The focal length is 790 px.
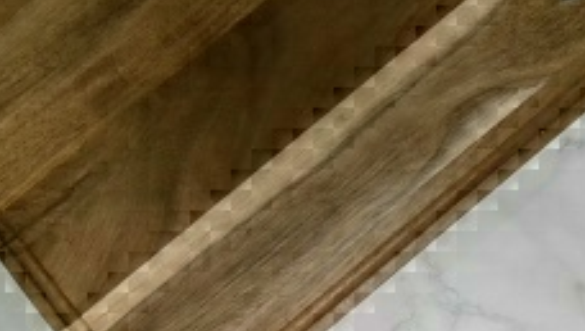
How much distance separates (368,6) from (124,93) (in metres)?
0.146

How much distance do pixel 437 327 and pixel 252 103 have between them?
15.9 cm

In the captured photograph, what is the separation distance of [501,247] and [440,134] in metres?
0.071

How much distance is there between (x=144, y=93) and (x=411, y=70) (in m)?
0.151

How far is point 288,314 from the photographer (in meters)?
0.432

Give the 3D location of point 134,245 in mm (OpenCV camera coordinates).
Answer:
(-86, 43, 436)

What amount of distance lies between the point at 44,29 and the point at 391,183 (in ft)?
0.712

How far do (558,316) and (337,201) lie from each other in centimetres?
13.4

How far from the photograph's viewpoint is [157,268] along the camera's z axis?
0.434 meters

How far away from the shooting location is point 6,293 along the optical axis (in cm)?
44.9

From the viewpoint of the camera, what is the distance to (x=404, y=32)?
438mm

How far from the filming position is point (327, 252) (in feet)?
1.422

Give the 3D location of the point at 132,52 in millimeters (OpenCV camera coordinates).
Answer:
(-92, -65, 450)

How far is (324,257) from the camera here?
43.3 cm

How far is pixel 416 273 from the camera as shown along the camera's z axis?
0.440 m

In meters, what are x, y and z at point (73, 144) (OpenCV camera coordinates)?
(-0.123, -0.012, 0.446)

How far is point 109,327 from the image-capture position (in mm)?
430

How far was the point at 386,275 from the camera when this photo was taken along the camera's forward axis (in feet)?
1.429
